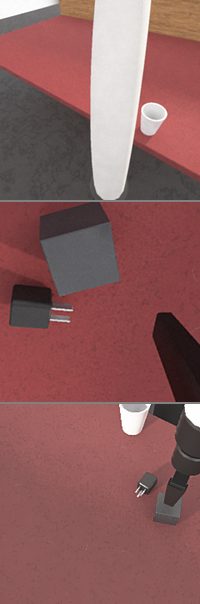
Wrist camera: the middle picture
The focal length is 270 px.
Say the depth of the plug @ (34,307). Answer in millimetres. Tell me briefly.
Answer:
Roughly 222 millimeters.
need distance the cube @ (79,248) to the plug @ (34,307)
Answer in millimetres. Answer in a sentence.
Answer:
I'd say 71 millimeters.
How far would I have to move to get from point (2,234) to point (136,234) in a straight line, in millimetres? Tell me briefly.
Answer:
Looks like 110 millimeters.
Say the depth of point (101,354). Answer in millimetres. Tell me briefly.
Answer:
Somewhere near 316 millimeters.
does the cube @ (79,248) sit closer to the lens than point (2,234) does
Reply YES or NO.
Answer:
YES
How much distance lies between point (89,285) and point (101,354), point to point, in millimetres? Answer in a sentence.
Answer:
That's roughly 138 millimeters.
